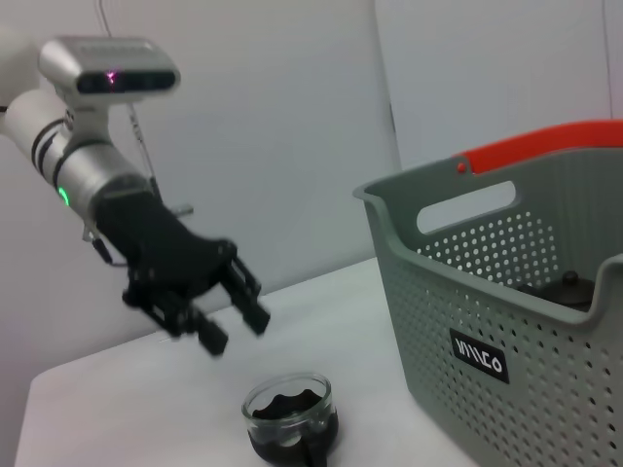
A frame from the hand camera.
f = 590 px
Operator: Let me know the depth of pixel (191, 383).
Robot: Approx. 67 centimeters
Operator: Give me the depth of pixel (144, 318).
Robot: Approx. 86 centimeters
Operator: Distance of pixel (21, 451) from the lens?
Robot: Approx. 61 centimeters
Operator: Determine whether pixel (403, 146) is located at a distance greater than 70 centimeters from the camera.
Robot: Yes
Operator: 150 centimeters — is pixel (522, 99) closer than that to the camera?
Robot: Yes
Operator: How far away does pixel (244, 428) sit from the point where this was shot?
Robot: Approx. 55 centimeters
